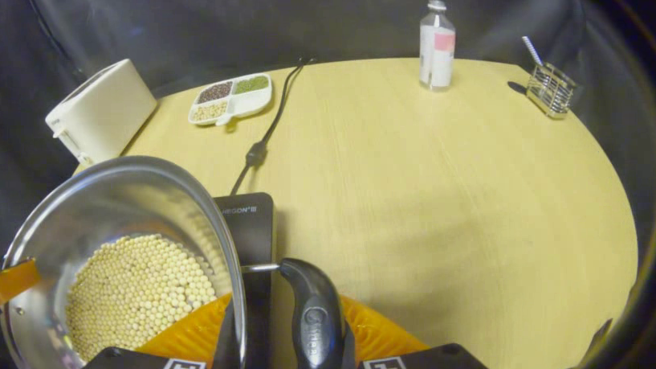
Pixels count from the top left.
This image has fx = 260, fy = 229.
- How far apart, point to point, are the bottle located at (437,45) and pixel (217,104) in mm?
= 402
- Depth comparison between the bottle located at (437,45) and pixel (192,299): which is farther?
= bottle located at (437,45)
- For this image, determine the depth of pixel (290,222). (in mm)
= 274
